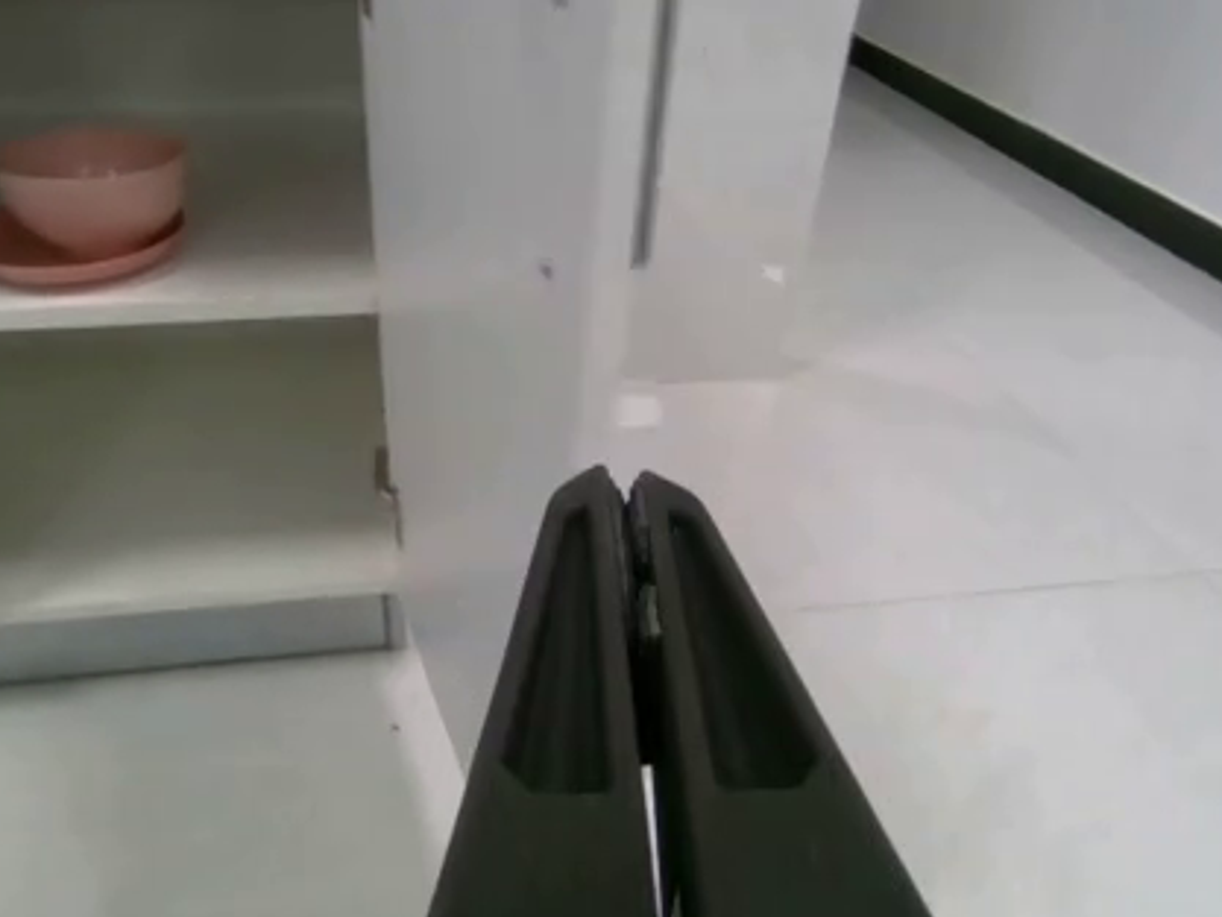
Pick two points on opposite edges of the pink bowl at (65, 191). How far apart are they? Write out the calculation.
Real size ≈ 12.5 cm
Edge pixels: (1, 191), (183, 191)
Size in the image = 183 − 1 = 182 px
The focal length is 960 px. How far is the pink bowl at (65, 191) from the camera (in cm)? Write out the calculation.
Distance = focal length × real size ÷ size in the image = 960 × 12.5 ÷ 182 = 65.9 cm
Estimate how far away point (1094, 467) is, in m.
1.255
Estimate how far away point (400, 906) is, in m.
0.762
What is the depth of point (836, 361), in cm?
143.5
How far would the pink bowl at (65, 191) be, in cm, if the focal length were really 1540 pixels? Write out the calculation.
Distance = focal length × real size ÷ size in the image = 1540 × 12.5 ÷ 182 = 105.8 cm
